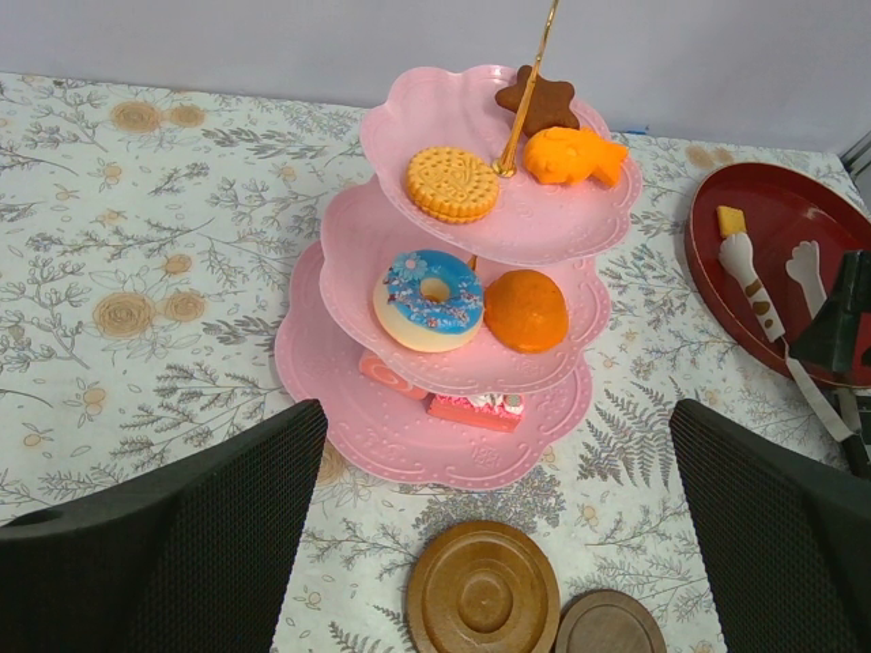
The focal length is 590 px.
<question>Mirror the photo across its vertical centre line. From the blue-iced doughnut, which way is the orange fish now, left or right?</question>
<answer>Left.</answer>
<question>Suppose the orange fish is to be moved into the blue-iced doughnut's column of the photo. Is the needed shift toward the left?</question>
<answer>Yes.</answer>
